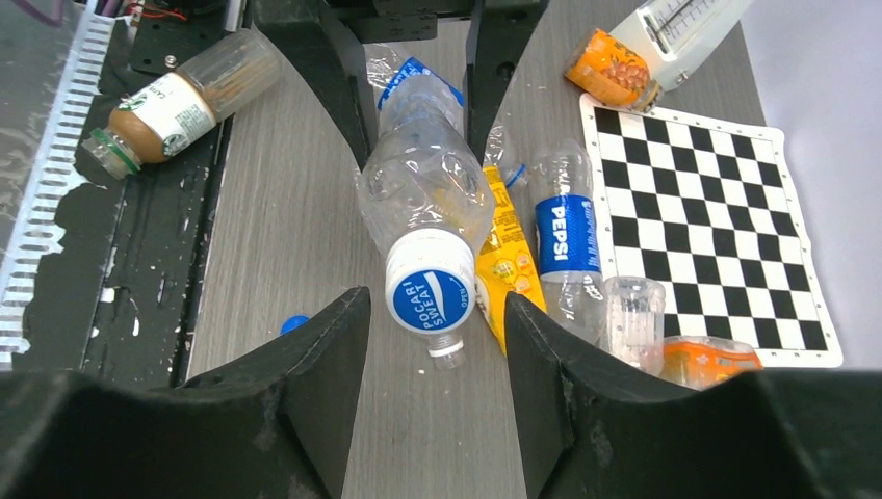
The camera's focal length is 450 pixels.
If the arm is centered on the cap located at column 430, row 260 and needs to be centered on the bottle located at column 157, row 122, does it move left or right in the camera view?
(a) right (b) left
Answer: b
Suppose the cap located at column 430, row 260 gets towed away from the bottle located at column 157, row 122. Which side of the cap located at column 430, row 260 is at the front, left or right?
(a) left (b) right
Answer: b
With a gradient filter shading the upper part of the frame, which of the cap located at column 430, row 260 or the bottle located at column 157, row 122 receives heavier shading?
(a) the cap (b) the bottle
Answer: b
